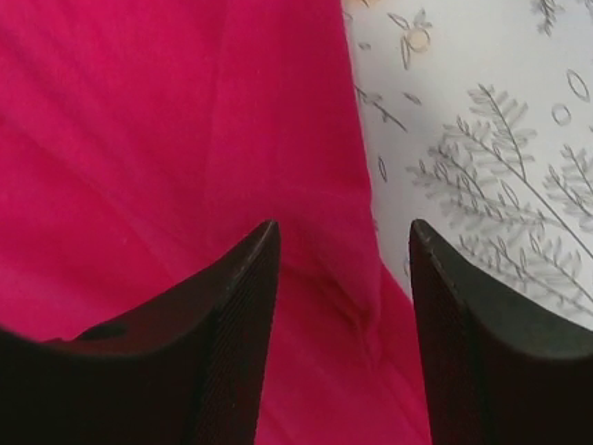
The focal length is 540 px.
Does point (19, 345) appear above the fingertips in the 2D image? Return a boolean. false
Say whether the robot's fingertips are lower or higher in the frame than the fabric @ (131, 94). lower
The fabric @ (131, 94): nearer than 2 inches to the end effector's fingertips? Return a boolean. false
